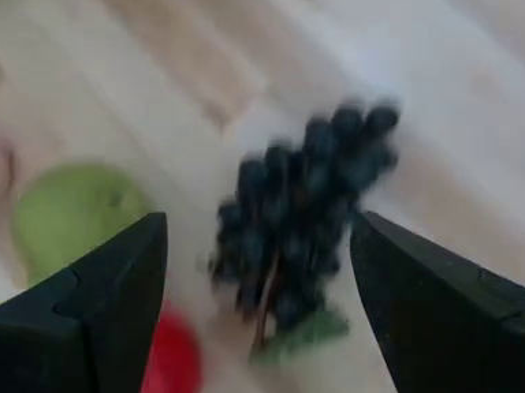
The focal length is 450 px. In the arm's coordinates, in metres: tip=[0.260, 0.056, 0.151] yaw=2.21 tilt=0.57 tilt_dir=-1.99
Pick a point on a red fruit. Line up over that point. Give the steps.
Red fruit: at (174, 373)
Going straight down, the gripper lands at: (316, 220)
Offset right in the picture: about -0.068 m
Offset up in the picture: about -0.076 m
Picture right, in the arm's axes = (cos(yaw), sin(yaw)) = (cos(2.21), sin(2.21)) = (-0.597, 0.803)
Picture up, in the arm's axes = (-sin(yaw), cos(yaw)) = (-0.803, -0.597)
Move = offset right * picture right + offset up * picture up = -0.068 * (-0.597, 0.803) + (-0.076) * (-0.803, -0.597) = (0.102, -0.009) m
New position = tip + move = (0.260, 0.056) + (0.102, -0.009) = (0.362, 0.047) m
Distance to move = sqrt(0.102^2 + (-0.009)^2) = 0.102 m
Lined up already (within 0.02 m)? 0.102 >= 0.02, so no
